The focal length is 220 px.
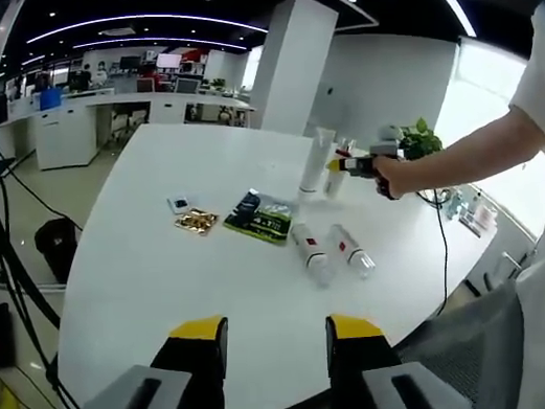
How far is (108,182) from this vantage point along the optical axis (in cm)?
41.5

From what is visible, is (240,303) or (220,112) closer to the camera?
(240,303)

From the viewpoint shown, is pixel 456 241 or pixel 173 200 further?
pixel 456 241

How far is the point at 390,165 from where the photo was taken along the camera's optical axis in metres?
0.39

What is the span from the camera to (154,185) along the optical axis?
1.476 ft

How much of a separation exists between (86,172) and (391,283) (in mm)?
2708

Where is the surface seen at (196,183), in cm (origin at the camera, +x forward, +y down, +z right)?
(50.0, -5.1, -18.0)

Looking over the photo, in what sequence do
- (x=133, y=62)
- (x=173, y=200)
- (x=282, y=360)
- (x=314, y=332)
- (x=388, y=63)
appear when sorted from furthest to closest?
(x=133, y=62) > (x=388, y=63) > (x=173, y=200) > (x=314, y=332) > (x=282, y=360)

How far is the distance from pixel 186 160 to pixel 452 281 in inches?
31.14

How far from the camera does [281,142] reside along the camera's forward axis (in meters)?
1.03

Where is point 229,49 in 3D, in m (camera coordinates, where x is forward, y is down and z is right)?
(4.989, -4.343, -1.191)

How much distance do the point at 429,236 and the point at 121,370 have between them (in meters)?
0.77

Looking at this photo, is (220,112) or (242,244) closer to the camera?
(242,244)

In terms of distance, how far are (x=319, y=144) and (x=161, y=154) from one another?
47.1cm

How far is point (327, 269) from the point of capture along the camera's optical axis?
0.32 metres

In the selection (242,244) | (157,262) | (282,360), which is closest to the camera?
(282,360)

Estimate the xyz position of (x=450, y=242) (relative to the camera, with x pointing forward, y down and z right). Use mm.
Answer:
(573, 120, 615)

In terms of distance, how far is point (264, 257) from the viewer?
0.34m

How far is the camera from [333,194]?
55.2 cm

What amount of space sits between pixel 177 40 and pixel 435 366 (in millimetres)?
6952

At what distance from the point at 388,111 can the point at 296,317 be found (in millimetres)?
3041

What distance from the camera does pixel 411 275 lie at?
1.233ft

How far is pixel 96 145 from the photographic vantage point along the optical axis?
212.7cm
